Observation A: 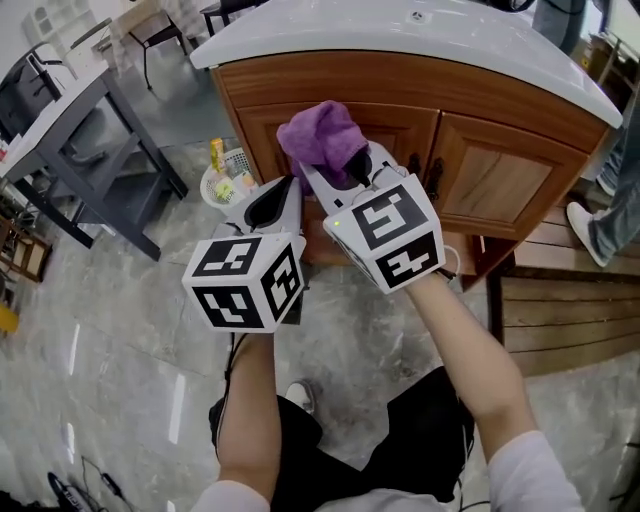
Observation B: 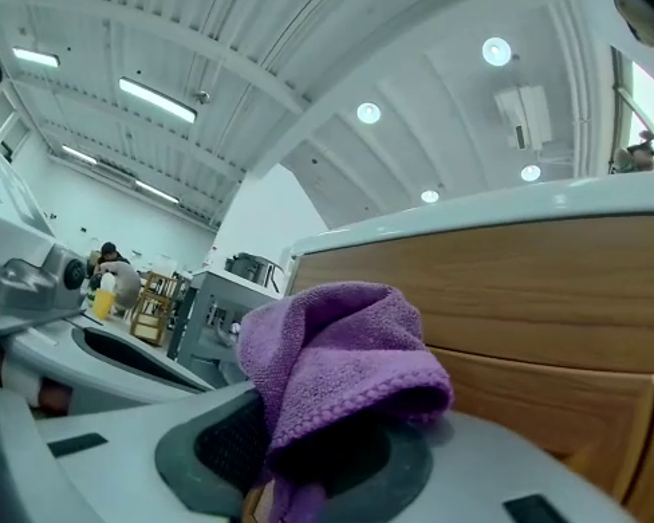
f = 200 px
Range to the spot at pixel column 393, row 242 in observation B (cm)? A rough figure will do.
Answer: 15
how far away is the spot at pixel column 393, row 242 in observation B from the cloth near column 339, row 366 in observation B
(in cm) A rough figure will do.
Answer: 12
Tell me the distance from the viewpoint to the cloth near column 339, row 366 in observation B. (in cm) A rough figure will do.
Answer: 6
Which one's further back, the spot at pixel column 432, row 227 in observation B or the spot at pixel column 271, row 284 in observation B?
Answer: spot at pixel column 271, row 284 in observation B
